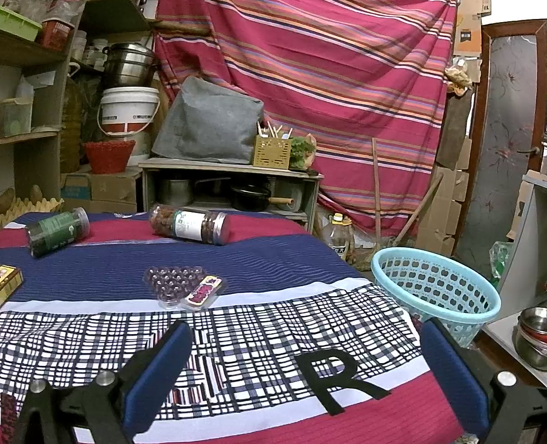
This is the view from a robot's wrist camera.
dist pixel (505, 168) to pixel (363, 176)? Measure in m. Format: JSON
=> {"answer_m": 0.929}
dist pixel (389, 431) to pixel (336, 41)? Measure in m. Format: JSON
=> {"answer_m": 1.606}
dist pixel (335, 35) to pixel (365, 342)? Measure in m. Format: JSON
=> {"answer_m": 1.517}
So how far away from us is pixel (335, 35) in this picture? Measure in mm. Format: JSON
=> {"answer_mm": 1240}
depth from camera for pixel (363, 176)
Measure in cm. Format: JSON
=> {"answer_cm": 162.5}
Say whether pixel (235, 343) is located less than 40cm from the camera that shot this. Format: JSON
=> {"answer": true}
